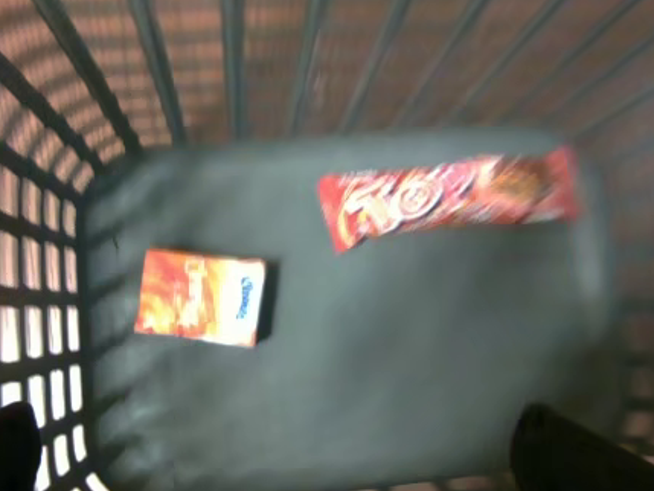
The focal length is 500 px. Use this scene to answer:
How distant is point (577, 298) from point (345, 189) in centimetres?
18.0

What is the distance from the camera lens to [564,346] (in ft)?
1.165

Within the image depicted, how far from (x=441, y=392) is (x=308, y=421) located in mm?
90

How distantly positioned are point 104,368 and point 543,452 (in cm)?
28.2

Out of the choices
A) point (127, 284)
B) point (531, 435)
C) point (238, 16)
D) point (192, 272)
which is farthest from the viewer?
point (127, 284)

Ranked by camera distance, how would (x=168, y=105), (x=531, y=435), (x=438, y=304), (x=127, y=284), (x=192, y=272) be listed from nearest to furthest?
(x=531, y=435), (x=168, y=105), (x=192, y=272), (x=127, y=284), (x=438, y=304)

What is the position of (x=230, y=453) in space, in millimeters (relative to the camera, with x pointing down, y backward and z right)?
(133, -309, -62)

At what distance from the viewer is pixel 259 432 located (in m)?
0.314

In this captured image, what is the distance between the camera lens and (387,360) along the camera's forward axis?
33.5 centimetres

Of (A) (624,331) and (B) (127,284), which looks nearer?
(B) (127,284)

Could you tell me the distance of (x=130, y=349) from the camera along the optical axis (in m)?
0.309

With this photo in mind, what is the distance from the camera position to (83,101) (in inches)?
9.68

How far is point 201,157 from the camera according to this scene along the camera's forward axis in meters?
0.333

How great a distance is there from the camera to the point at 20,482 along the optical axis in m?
0.083

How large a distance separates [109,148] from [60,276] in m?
0.085

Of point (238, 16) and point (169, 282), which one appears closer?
point (238, 16)

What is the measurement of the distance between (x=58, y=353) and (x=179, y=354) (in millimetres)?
76

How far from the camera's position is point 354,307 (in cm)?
33.8

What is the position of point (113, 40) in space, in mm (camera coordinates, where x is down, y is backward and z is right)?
(-91, -211, -94)

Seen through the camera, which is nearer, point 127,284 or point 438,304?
point 127,284

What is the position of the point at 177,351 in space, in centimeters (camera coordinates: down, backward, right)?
(6.9, -31.4, -9.8)

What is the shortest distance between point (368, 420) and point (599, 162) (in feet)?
0.770

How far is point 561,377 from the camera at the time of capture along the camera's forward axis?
1.152ft
